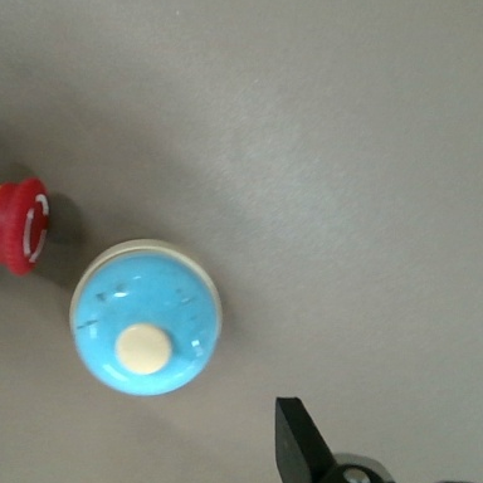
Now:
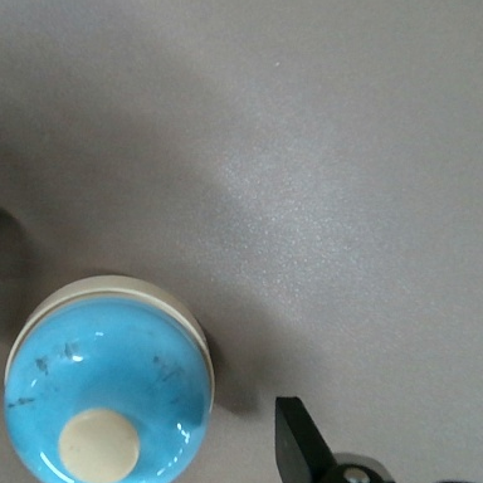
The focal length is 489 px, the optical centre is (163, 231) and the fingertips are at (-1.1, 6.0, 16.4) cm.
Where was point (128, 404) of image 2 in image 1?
[161, 320]
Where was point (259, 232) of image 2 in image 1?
[249, 203]
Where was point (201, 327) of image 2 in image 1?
[210, 272]
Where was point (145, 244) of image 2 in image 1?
[166, 215]
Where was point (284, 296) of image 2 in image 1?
[269, 249]
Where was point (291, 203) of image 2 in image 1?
[271, 180]
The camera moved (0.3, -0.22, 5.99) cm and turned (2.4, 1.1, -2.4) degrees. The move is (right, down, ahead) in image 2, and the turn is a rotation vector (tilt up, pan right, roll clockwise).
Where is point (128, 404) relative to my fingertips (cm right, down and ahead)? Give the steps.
Same point in image 1: (161, 320)
Lens distortion: small
Without the rotation = (161, 320) rotated by (-2.4, -1.1, 2.4) degrees = (147, 341)
Shift in y = 341 - 404 = -63 px
Pixels from centre = 341 - 231 = 110 px
Depth = (focal length * move down - pixels from centre * move ahead) / shift = (489 * (-0.22) - 110 * 5.99) / (-63) = (-107.58 - 658.9) / (-63) = -766.48 / (-63) = 12.2 cm
Right of the camera = (x - centre x) * depth / focal length = (128 - 163) * 12.2 / 489 = -0.9 cm
Down from the camera = (y - centre y) * depth / focal length = (404 - 231) * 12.2 / 489 = 4.3 cm
Offset = (right, down, depth) - fingertips = (-0.9, 4.3, 12.2) - (-1.1, 6.0, 16.4) = (0.2, -1.7, -4.2) cm
Is that point where the fingertips would close? no
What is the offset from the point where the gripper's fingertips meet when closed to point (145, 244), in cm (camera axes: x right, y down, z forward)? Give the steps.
Same point in image 1: (166, 215)
Lens distortion: small
Without the rotation = (166, 215) rotated by (-2.4, -1.1, 2.4) degrees = (157, 235)
Shift in x = 157 - 145 = 12 px
Pixels from centre = 157 - 163 = -6 px
Depth = (focal length * move right - pixels from centre * move ahead) / shift = (489 * 0.3 - (-6) * 5.99) / 12 = (146.7 - (-35.94)) / 12 = 182.64 / 12 = 15.2 cm
Right of the camera = (x - centre x) * depth / focal length = (145 - 163) * 15.2 / 489 = -0.6 cm
Down from the camera = (y - centre y) * depth / focal length = (244 - 231) * 15.2 / 489 = 0.4 cm
Offset = (right, down, depth) - fingertips = (-0.6, 0.4, 15.2) - (-1.1, 6.0, 16.4) = (0.5, -5.6, -1.2) cm
Is that point where the fingertips would close? no
